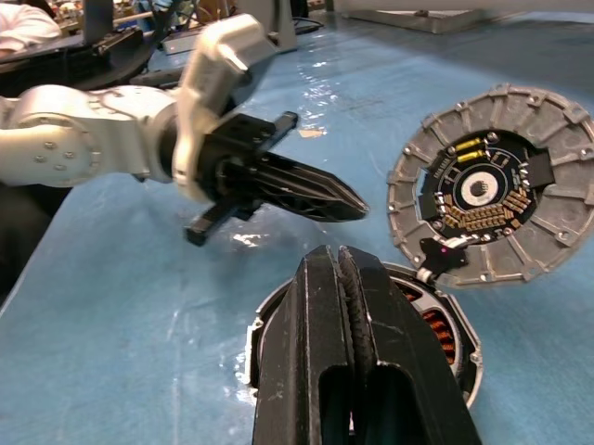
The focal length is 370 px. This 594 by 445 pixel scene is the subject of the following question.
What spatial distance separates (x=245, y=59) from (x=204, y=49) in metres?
0.020

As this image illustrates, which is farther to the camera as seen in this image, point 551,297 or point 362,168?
point 362,168

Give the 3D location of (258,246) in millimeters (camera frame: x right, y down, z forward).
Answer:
(-25, 15, 262)

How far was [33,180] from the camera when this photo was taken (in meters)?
0.236

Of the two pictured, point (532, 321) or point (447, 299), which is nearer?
point (447, 299)

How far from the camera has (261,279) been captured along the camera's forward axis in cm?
23.3

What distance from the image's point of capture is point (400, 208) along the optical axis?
166mm

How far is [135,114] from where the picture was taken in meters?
0.230

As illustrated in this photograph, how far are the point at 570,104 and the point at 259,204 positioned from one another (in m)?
0.166

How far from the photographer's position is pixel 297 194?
8.32 inches

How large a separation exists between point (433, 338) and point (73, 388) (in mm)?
200

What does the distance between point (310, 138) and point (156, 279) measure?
0.233 m

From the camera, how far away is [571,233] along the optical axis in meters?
0.123

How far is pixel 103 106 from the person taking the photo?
23.6 centimetres

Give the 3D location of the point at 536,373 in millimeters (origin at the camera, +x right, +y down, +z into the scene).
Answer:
(105, 64, 157)

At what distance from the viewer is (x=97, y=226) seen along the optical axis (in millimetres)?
332

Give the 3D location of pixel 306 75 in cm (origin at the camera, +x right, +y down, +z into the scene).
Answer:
(2.2, -25.5, 61.7)

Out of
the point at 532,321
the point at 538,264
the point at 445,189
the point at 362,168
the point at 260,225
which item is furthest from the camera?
the point at 362,168

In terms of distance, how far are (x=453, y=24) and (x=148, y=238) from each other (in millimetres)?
740

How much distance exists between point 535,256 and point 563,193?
0.024 meters

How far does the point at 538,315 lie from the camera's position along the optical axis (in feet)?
0.585

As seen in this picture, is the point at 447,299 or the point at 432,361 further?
the point at 447,299

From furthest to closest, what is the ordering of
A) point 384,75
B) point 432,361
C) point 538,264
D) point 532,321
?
point 384,75, point 532,321, point 538,264, point 432,361
